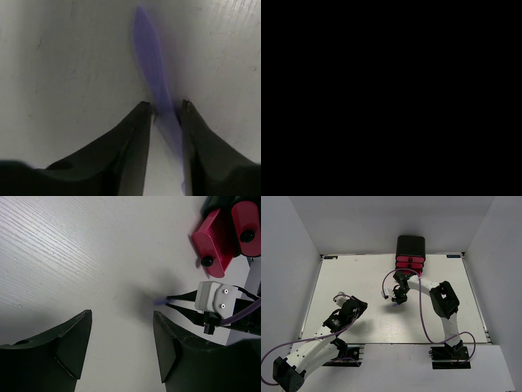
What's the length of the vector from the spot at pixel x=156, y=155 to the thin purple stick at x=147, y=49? 5.7 centimeters.
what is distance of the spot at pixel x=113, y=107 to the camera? 15.2 centimeters.
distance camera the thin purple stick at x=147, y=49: 13.5 centimeters.
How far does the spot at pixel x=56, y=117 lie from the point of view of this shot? 16.1 centimeters.
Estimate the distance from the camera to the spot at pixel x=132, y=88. 14.6 centimeters.
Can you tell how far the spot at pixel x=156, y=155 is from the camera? 16.2 centimeters.
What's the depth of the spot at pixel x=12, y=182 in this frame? 4.3 centimeters.
